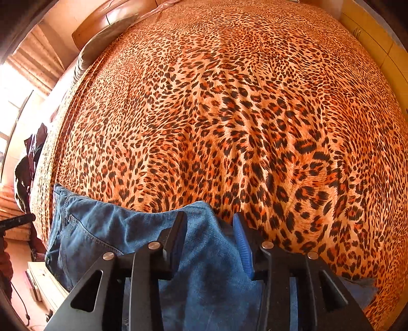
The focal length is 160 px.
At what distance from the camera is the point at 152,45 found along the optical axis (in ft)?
1.250

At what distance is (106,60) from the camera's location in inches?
17.75
